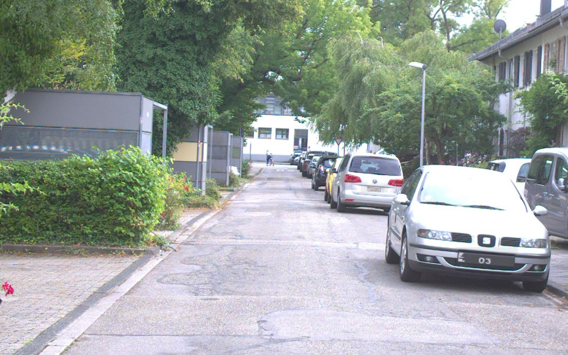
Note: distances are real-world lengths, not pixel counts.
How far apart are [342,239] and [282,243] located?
1.65 meters

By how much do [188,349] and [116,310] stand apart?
8.15ft

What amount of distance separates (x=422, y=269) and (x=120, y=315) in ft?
14.7

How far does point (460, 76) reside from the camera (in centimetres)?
4420

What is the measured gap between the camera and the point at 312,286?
47.0 feet

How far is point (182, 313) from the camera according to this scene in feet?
39.1

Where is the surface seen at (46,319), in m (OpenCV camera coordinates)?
(-2.09, 1.25, 11.39)

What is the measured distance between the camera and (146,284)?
14.4m

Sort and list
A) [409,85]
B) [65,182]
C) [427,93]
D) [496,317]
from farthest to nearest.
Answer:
1. [409,85]
2. [427,93]
3. [65,182]
4. [496,317]

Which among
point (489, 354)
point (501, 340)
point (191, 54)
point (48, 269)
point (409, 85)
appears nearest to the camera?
point (489, 354)

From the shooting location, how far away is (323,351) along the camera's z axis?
9.84 meters

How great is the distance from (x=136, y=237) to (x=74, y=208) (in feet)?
3.19

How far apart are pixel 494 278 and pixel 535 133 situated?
2962cm

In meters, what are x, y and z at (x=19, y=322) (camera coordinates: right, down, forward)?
(-2.28, 1.24, 11.12)

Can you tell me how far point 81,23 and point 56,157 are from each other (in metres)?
2.32

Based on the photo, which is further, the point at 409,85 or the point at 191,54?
the point at 409,85

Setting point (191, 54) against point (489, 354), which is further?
point (191, 54)

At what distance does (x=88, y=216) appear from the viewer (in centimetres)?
1835

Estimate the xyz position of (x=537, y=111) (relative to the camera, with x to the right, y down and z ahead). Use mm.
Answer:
(8100, -2084, 40885)

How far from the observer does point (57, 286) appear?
14.1 meters

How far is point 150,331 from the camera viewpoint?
1085 centimetres

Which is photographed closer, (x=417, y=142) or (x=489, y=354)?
(x=489, y=354)

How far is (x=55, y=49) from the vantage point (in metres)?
19.0
